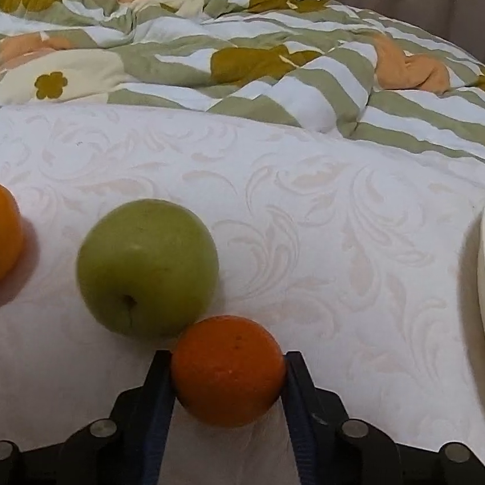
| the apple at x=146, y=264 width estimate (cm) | 5.1 |
